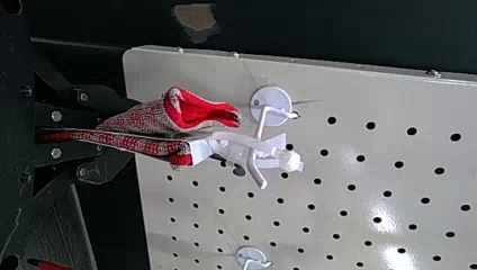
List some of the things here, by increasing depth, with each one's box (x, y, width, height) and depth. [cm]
- white wall hook: [246, 87, 57, 102], 19.5 cm
- white pegboard: [124, 46, 353, 224], 20.0 cm

